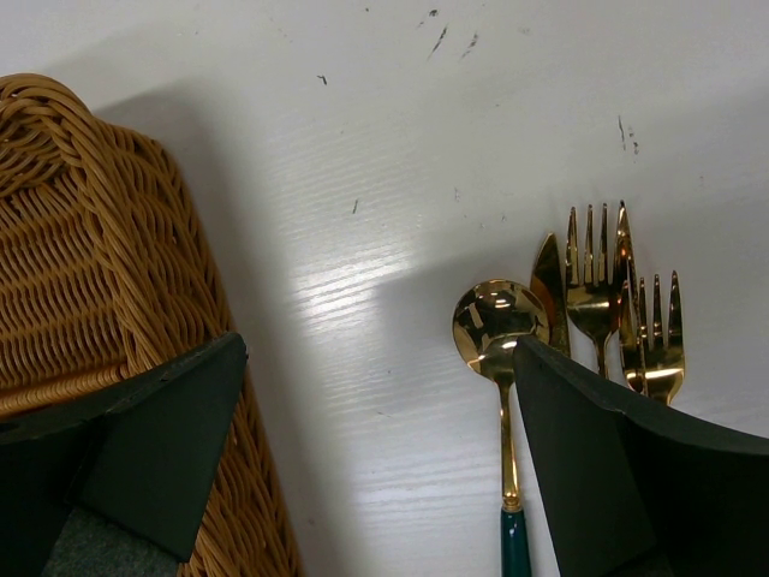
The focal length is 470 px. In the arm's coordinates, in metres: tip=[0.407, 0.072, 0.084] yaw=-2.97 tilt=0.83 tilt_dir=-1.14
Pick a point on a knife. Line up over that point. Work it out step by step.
Knife: pixel (546, 275)
Where the gripper would land: (423, 316)
Error right in the picture ≈ 0.053 m
Error up in the picture ≈ 0.019 m
Picture right, in the arm's axes = (cos(yaw), sin(yaw)) = (cos(-2.97), sin(-2.97)) = (-0.985, -0.171)
Picture up, in the arm's axes = (-sin(yaw), cos(yaw)) = (0.171, -0.985)
Move = error right × picture right + error up × picture up = 0.053 × (-0.985, -0.171) + 0.019 × (0.171, -0.985) = (-0.049, -0.028) m
Goal = tip + move = (0.407, 0.072) + (-0.049, -0.028) = (0.358, 0.044) m
Length of the move = √((-0.049)² + (-0.028)²) = 0.056 m
Lined up before the move (within 0.02 m)? 0.056 ≥ 0.02, so no
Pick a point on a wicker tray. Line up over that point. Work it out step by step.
Wicker tray: pixel (111, 285)
Where the gripper would land: (423, 316)
Error right in the picture ≈ -0.110 m
Error up in the picture ≈ 0.016 m
Picture right, in the arm's axes = (cos(yaw), sin(yaw)) = (cos(-2.97), sin(-2.97)) = (-0.985, -0.171)
Picture up, in the arm's axes = (-sin(yaw), cos(yaw)) = (0.171, -0.985)
Move = error right × picture right + error up × picture up = -0.110 × (-0.985, -0.171) + 0.016 × (0.171, -0.985) = (0.111, 0.003) m
Goal = tip + move = (0.407, 0.072) + (0.111, 0.003) = (0.518, 0.075) m
Length of the move = √(0.111² + 0.003²) = 0.111 m
Lined up before the move (within 0.02 m)? 0.111 ≥ 0.02, so no
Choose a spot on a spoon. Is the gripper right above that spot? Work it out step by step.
Spoon: pixel (498, 311)
Where the gripper would land: (423, 316)
Error right in the picture ≈ 0.034 m
Error up in the picture ≈ 0.005 m
Picture right, in the arm's axes = (cos(yaw), sin(yaw)) = (cos(-2.97), sin(-2.97)) = (-0.985, -0.171)
Picture up, in the arm's axes = (-sin(yaw), cos(yaw)) = (0.171, -0.985)
Move = error right × picture right + error up × picture up = 0.034 × (-0.985, -0.171) + 0.005 × (0.171, -0.985) = (-0.033, -0.011) m
Goal = tip + move = (0.407, 0.072) + (-0.033, -0.011) = (0.374, 0.061) m
Length of the move = √((-0.033)² + (-0.011)²) = 0.035 m
Lined up (within 0.02 m)? 0.035 ≥ 0.02, so no
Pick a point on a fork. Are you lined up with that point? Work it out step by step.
Fork: pixel (591, 295)
Where the gripper would land: (423, 316)
Error right in the picture ≈ 0.071 m
Error up in the picture ≈ 0.012 m
Picture right, in the arm's axes = (cos(yaw), sin(yaw)) = (cos(-2.97), sin(-2.97)) = (-0.985, -0.171)
Picture up, in the arm's axes = (-sin(yaw), cos(yaw)) = (0.171, -0.985)
Move = error right × picture right + error up × picture up = 0.071 × (-0.985, -0.171) + 0.012 × (0.171, -0.985) = (-0.068, -0.024) m
Goal = tip + move = (0.407, 0.072) + (-0.068, -0.024) = (0.339, 0.048) m
Length of the move = √((-0.068)² + (-0.024)²) = 0.072 m
Lined up (within 0.02 m)? 0.072 ≥ 0.02, so no
